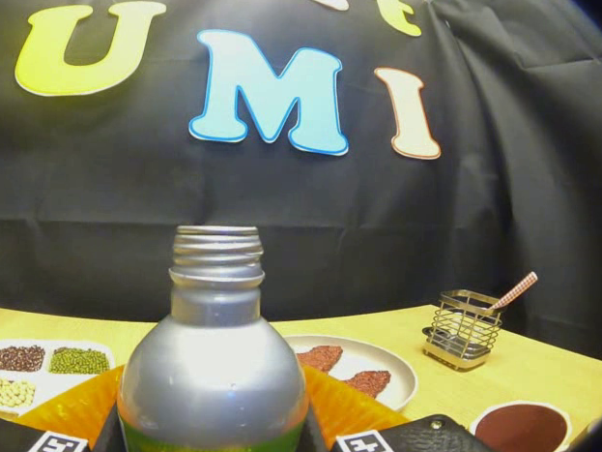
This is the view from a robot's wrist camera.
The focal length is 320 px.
Checking: how far is the spot at pixel (x=169, y=179) from my camera right now? Report lengths in cm.

49.4

How much further from the camera does the spot at pixel (x=484, y=270) appear to be than the silver bottle @ (x=213, y=373)? Report lengths in cm.

84.6

distance from camera to the plate @ (x=364, y=360)? Report lengths in cm.

35.8

